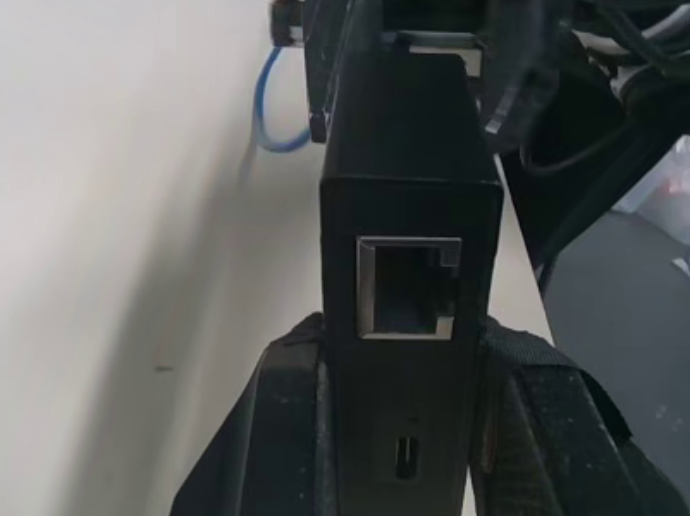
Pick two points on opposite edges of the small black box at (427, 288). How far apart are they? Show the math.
Actual span ≈ 1.9 cm
Endpoints: (324, 288), (489, 288)
Span in the image = 489 - 324 = 165 px
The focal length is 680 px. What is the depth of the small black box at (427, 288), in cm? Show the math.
Depth = focal length · actual span / span in the image = 680 · 1.9 / 165 = 7.8 cm
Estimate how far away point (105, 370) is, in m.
0.212
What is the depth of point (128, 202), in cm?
27.7
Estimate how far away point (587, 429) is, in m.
0.068
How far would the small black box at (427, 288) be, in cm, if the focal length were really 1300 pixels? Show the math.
Depth = focal length · actual span / span in the image = 1300 · 1.9 / 165 = 15.0 cm
